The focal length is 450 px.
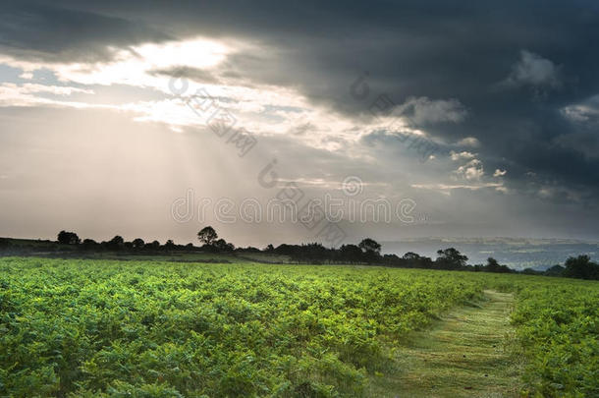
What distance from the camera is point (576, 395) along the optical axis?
993 centimetres

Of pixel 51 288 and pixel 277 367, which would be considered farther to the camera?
pixel 51 288

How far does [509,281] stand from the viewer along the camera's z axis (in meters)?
57.6

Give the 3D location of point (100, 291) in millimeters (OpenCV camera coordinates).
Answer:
(-9713, 4509, 21922)

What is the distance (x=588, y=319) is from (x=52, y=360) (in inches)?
753

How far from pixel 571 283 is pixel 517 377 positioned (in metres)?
55.3

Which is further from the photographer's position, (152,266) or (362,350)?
(152,266)

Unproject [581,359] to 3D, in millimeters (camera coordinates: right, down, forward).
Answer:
(8045, 4561, 12789)

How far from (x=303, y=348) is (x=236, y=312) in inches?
136

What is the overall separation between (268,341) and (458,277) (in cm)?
5235

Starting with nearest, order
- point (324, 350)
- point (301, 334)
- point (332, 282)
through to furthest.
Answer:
point (324, 350) < point (301, 334) < point (332, 282)

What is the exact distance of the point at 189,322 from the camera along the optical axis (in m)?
15.5

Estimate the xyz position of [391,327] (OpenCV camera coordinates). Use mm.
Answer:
(3772, 5285, 18438)

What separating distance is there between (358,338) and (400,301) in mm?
11928

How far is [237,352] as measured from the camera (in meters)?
12.1

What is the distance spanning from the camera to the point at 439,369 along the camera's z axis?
14719 mm

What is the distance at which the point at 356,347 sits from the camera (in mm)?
14977

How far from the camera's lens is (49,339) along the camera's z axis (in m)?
11.9

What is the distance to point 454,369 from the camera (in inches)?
580

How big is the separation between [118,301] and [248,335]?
6.67 m

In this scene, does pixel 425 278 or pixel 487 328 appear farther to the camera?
pixel 425 278

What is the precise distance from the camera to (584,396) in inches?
404

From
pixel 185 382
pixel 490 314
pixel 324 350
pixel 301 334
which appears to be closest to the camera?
pixel 185 382
